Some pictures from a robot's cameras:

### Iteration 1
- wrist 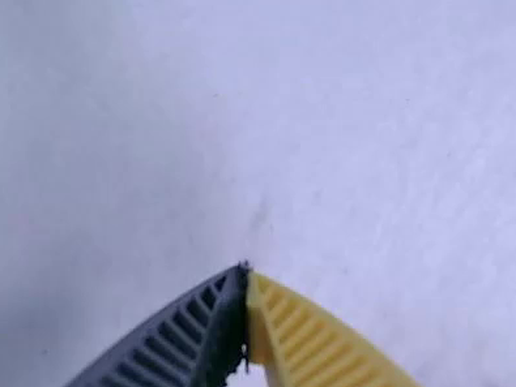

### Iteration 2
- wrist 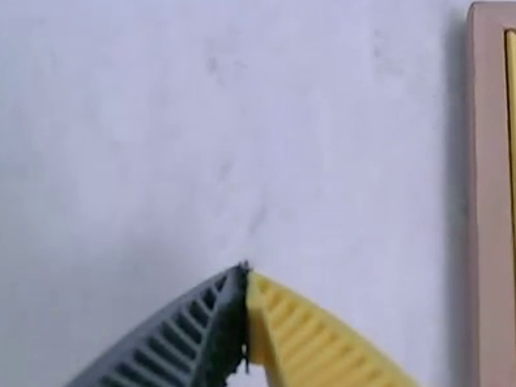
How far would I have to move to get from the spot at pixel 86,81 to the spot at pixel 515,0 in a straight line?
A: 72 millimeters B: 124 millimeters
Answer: B
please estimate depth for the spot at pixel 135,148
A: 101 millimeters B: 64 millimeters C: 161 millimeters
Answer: C
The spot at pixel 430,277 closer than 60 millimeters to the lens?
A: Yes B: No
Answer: B
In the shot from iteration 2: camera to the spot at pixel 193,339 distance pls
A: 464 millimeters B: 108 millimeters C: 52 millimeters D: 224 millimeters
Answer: B
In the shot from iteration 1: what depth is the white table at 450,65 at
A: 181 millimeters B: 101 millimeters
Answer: A
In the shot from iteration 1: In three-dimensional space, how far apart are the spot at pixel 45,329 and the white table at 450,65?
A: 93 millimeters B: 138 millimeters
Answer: B
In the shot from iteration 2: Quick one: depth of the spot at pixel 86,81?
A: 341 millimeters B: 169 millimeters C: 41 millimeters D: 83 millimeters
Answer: B
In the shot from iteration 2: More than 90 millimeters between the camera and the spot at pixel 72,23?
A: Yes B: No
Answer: A
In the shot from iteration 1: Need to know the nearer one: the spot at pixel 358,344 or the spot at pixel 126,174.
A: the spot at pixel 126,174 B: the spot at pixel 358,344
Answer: B
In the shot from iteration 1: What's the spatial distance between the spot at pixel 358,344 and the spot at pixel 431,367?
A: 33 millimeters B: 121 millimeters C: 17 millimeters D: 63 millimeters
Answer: D
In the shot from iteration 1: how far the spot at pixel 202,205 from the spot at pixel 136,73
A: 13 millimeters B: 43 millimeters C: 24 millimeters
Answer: B
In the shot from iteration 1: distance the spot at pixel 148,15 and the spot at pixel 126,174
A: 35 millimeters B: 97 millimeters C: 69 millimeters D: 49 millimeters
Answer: D
